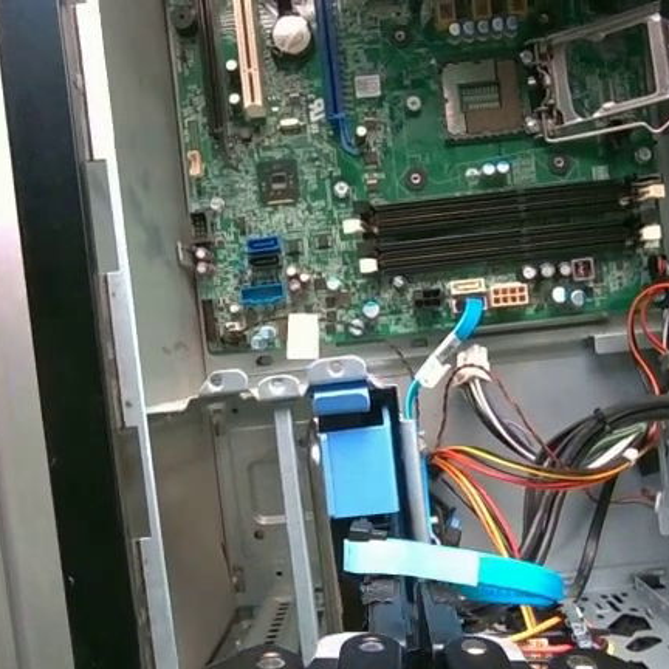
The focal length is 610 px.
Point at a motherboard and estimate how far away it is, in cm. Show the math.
Position in the image: (398, 161)
Opposite edges: (186, 178), (655, 178)
Apparent size = 655 − 186 = 469 px
Real size ≈ 24.3 cm
Distance from the camera = focal length × real size / apparent size = 610 × 24.3 / 469 = 31.6 cm
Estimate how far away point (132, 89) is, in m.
0.265
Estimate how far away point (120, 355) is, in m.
0.175
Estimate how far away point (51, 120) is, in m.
0.167
